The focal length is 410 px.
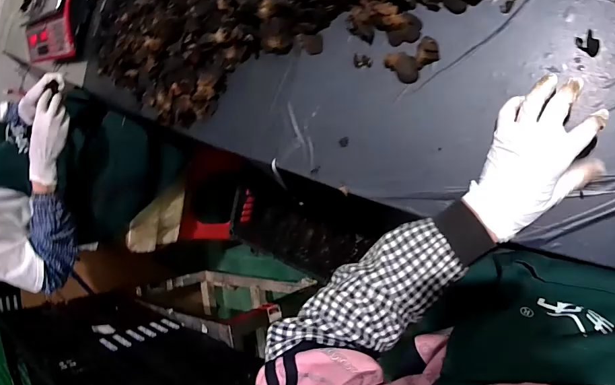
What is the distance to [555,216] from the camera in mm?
365

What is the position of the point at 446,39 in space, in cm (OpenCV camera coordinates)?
(14.9, -16.8, 41.2)

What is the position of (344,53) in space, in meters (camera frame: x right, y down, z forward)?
(0.040, -0.165, 0.473)

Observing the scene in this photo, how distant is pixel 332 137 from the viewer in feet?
1.60

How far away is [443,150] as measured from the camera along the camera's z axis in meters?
0.42

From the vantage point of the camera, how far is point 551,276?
14.59 inches

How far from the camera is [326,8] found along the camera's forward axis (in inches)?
18.23

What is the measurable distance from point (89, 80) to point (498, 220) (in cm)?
81.1

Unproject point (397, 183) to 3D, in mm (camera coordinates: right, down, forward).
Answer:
(101, -10, 458)

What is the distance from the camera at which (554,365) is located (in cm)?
21.2

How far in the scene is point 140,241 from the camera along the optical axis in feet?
3.28

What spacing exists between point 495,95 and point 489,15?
9.3 cm

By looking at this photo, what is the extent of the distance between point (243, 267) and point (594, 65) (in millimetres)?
1459

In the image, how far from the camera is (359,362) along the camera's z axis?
0.33 metres

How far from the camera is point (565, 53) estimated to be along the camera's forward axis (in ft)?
1.14
